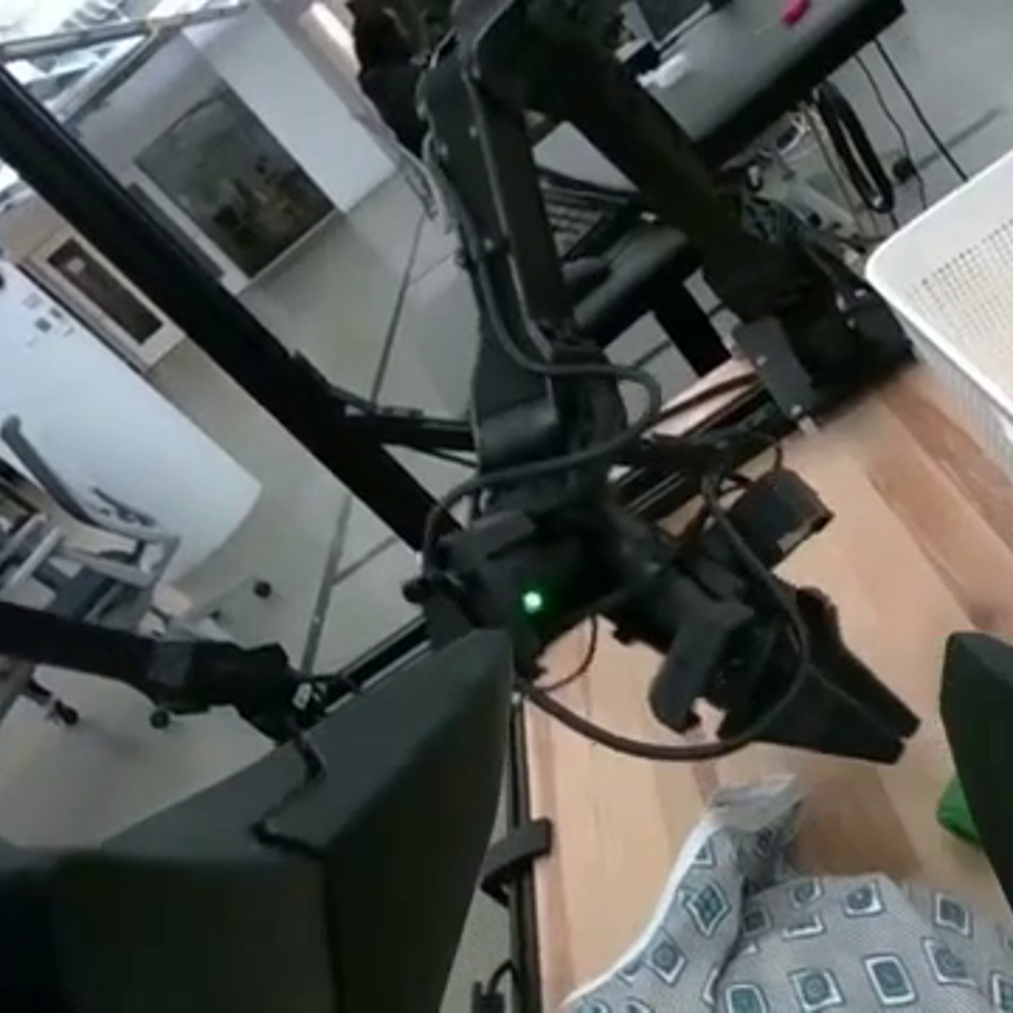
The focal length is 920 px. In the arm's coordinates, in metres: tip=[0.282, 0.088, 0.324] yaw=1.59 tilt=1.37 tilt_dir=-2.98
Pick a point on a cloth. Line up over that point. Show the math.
Cloth: at (769, 941)
Spot straight below the gripper: below the image
Error right in the image ≈ -0.125 m
Error up in the image ≈ 0.124 m
Image right, in the arm's axes = (cos(yaw), sin(yaw)) = (cos(1.59), sin(1.59)) = (-0.019, 1.000)
Image up, in the arm's axes = (-sin(yaw), cos(yaw)) = (-1.000, -0.019)
Move = error right × image right + error up × image up = -0.125 × (-0.019, 1.000) + 0.124 × (-1.000, -0.019) = (-0.122, -0.127) m
New position = tip + move = (0.282, 0.088) + (-0.122, -0.127) = (0.160, -0.039) m
Length of the move = √((-0.122)² + (-0.127)²) = 0.176 m
Lined up already (within 0.02 m)? 0.176 ≥ 0.02, so no
